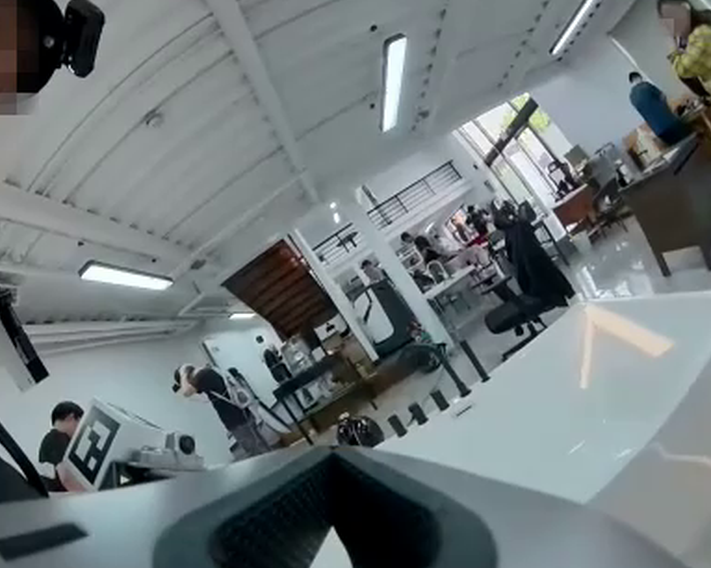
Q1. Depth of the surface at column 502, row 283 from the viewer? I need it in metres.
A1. 1.729 metres from the camera.

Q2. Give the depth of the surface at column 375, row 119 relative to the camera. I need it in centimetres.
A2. I'd estimate 305.4 centimetres.

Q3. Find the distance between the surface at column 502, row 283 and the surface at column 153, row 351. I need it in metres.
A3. That's roughly 4.166 metres.

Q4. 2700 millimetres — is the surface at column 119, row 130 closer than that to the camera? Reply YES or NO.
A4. YES.

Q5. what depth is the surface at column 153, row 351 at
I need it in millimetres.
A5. Depth: 3271 millimetres.

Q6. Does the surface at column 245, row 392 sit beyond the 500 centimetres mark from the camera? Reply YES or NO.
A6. NO.

